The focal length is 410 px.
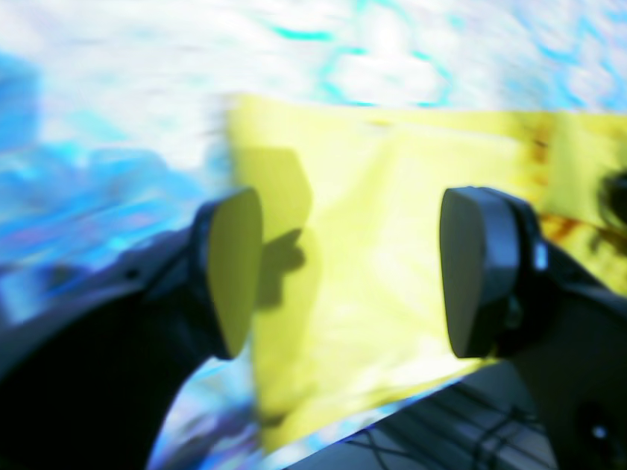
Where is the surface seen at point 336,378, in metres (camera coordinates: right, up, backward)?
(0.014, -0.082, -0.231)

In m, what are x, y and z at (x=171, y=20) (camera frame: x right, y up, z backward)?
(-0.063, 0.096, -0.191)

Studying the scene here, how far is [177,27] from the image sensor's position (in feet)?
0.633

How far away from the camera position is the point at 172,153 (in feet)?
0.641

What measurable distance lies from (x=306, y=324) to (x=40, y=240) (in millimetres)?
124

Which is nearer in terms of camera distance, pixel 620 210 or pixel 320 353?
pixel 320 353

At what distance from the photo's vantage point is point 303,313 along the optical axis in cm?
22.3

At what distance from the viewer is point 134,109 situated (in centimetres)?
18.7

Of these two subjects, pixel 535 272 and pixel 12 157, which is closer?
pixel 535 272

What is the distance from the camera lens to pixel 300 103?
220 millimetres

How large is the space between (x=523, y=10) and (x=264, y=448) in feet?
1.164

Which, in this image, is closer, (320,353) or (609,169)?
(320,353)

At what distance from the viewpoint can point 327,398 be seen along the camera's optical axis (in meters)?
0.229

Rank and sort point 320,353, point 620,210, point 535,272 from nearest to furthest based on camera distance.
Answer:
point 535,272, point 320,353, point 620,210

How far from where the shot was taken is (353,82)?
235 mm

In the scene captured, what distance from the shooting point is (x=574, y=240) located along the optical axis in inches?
12.59

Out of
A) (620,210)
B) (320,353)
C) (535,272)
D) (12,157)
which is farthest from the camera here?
(620,210)

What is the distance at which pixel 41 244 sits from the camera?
0.176m

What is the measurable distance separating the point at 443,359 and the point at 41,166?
23.8 cm

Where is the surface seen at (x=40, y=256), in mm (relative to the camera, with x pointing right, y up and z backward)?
(-108, -9, -176)

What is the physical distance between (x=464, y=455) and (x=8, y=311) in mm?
288

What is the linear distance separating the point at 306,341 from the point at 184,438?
73mm
